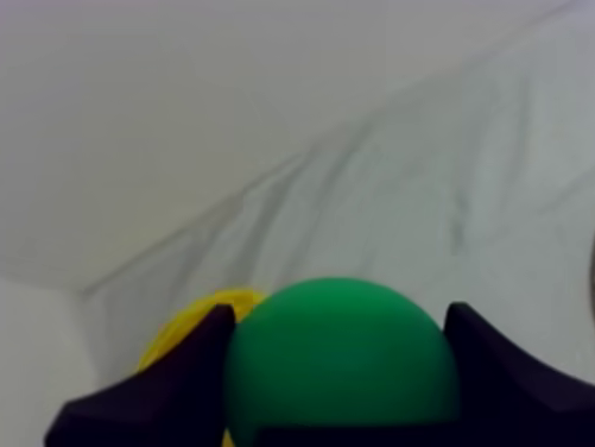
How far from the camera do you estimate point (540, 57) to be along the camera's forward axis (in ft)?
1.62

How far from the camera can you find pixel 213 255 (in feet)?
1.92

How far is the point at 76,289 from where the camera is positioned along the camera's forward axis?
2.109ft

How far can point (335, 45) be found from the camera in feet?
1.50

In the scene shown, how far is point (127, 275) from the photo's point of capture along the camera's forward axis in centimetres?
63.2

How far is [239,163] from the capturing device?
0.56 metres

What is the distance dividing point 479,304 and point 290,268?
22.0 centimetres

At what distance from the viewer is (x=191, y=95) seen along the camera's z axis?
44.1cm

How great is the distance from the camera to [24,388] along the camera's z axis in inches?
18.45

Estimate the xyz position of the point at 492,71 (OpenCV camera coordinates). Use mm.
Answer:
(241, -191, 515)

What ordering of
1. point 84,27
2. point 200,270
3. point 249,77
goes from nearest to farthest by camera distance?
point 84,27, point 249,77, point 200,270

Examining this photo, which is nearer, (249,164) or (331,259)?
(331,259)

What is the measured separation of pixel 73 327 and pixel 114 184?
26.4 cm

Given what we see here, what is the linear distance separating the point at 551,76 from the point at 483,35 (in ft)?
0.33

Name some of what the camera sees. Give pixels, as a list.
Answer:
- pear [340,357]
- yellow basket [185,323]

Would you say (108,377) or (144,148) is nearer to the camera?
(144,148)

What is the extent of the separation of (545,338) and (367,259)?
21.5 cm

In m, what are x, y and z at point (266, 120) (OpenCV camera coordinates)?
(-0.036, -0.117, 0.515)
